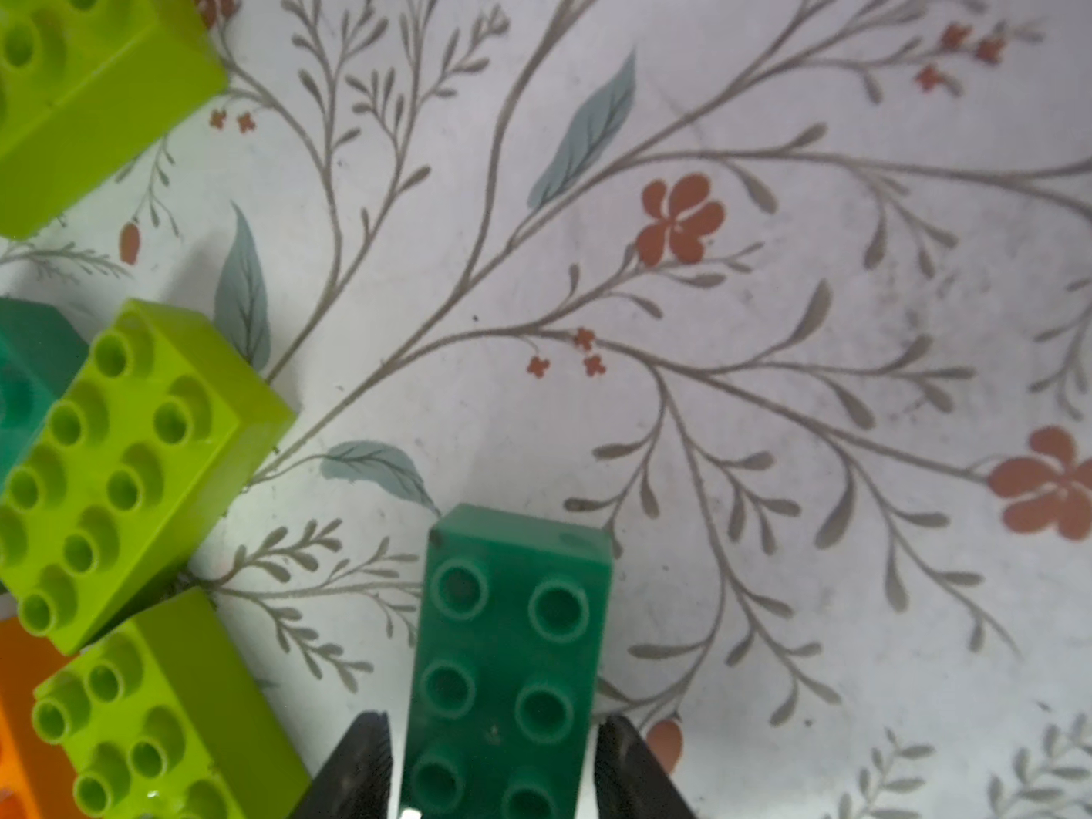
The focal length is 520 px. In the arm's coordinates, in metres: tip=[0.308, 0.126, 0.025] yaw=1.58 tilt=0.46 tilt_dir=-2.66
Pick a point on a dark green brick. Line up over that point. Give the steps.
Dark green brick: at (507, 695)
Where the gripper would land: (495, 748)
Error right in the picture ~ 0.003 m
Error up in the picture ~ 0.013 m
Picture right, in the arm's axes = (cos(yaw), sin(yaw)) = (cos(1.58), sin(1.58)) = (-0.009, 1.000)
Picture up, in the arm's axes = (-sin(yaw), cos(yaw)) = (-1.000, -0.009)
Move = error right * picture right + error up * picture up = 0.003 * (-0.009, 1.000) + 0.013 * (-1.000, -0.009) = (-0.013, 0.003) m
Target = tip + move = (0.308, 0.126) + (-0.013, 0.003) = (0.295, 0.129) m
Length of the move = sqrt((-0.013)**2 + 0.003**2) = 0.013 m
Lined up before moving (within 0.02 m)? 0.013 < 0.02, so yes
